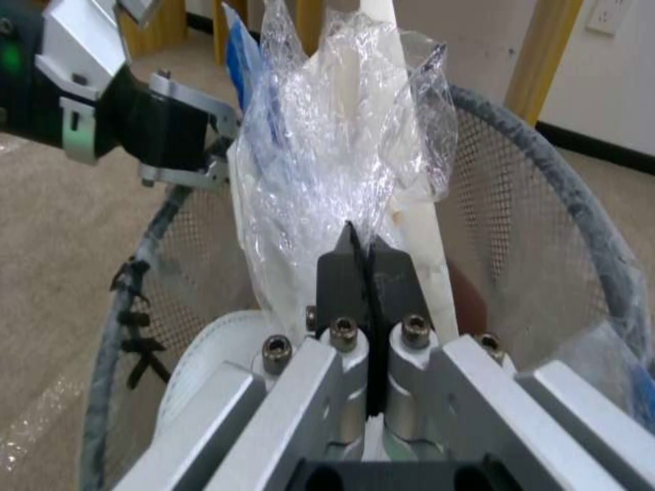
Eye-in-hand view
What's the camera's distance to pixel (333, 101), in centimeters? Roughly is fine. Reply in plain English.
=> Looking through the camera, pixel (333, 101) is about 15 centimeters away.
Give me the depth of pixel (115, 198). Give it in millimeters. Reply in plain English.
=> The distance from the camera to pixel (115, 198) is 697 millimeters.
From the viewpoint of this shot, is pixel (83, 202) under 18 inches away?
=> No.
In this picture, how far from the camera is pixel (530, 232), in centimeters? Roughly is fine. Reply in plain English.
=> The depth of pixel (530, 232) is 17 centimeters.
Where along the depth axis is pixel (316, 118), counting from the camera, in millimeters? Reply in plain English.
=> The depth of pixel (316, 118) is 153 millimeters.
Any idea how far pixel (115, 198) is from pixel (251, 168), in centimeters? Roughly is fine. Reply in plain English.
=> The estimated distance from pixel (251, 168) to pixel (115, 198) is 68 centimeters.
